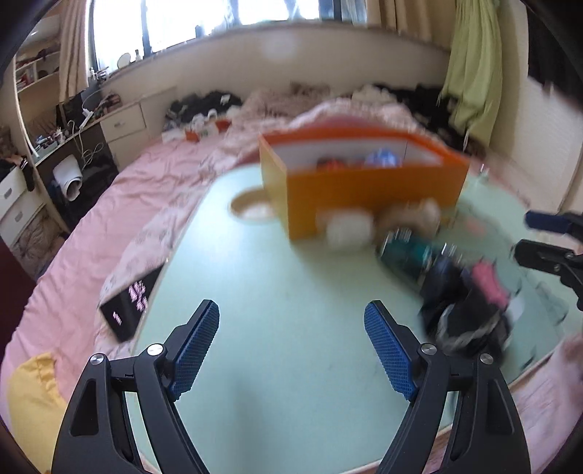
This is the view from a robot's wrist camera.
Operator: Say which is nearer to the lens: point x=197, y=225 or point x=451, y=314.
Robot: point x=451, y=314
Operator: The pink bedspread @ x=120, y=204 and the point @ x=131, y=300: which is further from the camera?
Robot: the pink bedspread
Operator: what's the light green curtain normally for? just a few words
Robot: covering a window
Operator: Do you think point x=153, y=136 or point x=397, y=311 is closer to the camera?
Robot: point x=397, y=311
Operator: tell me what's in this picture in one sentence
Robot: a pale green tabletop holds an open orange box and a bunch of small items, with pink fabric around it, curtains and windows behind, and black gripper fingers in front.
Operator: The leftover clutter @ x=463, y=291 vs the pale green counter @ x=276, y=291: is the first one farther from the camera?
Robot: no
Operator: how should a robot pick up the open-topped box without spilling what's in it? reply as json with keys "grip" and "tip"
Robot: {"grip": "hold it firmly by its side walls", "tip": "keep it level and lift slowly so nothing falls out"}
